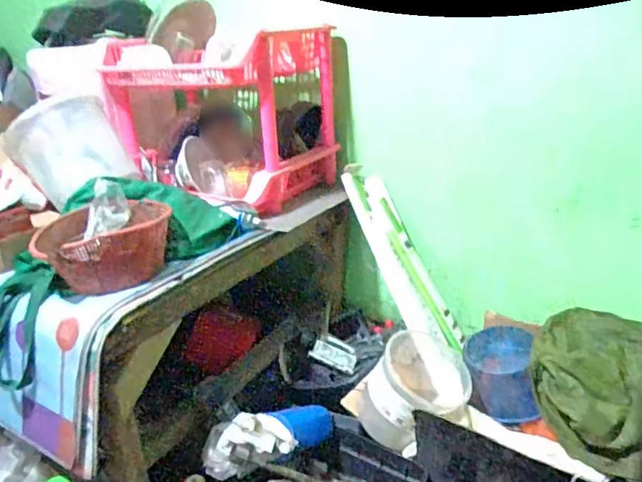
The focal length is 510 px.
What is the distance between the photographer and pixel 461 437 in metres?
0.875

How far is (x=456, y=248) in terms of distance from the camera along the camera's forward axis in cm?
119.0

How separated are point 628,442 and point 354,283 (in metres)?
0.646

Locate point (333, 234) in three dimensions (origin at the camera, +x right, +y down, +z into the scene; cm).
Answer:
(3.1, -1.7, 125.2)

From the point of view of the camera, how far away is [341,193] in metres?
1.158

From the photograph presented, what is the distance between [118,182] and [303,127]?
449mm

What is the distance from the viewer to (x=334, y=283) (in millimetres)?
1268

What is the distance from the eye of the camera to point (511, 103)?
108.3cm

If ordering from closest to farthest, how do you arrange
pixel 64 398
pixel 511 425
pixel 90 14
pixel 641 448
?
pixel 64 398 → pixel 641 448 → pixel 511 425 → pixel 90 14

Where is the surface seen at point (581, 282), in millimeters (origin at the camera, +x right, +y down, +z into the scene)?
(557, 88, 1112)

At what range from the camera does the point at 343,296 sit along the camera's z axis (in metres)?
1.281

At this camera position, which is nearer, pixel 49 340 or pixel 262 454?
pixel 49 340

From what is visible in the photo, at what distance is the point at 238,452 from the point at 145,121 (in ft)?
2.418

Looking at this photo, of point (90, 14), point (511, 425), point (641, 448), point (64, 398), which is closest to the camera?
point (64, 398)

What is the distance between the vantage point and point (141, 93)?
1110mm

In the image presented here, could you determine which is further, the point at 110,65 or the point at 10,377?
the point at 110,65

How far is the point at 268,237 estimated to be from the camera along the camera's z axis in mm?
956

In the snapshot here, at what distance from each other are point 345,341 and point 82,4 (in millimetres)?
951

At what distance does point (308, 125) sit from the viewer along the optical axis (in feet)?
3.746

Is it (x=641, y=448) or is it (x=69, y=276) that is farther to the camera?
(x=641, y=448)

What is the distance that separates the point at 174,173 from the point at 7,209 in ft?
1.148

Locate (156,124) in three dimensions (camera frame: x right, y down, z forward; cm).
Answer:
(-37.7, -26.6, 115.0)

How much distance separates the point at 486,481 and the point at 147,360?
600 mm
